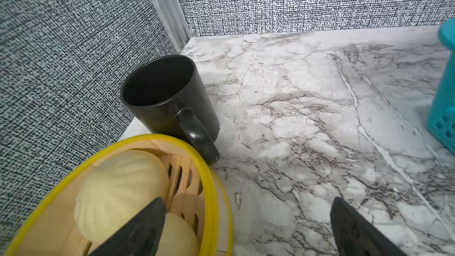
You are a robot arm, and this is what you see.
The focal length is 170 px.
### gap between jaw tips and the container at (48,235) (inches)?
6.4 inches, roughly.

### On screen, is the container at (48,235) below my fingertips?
Yes.

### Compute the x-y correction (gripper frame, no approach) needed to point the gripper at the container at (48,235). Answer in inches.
The gripper should go 6.0 inches to the left and 2.1 inches down.

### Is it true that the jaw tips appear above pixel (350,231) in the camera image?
Yes.

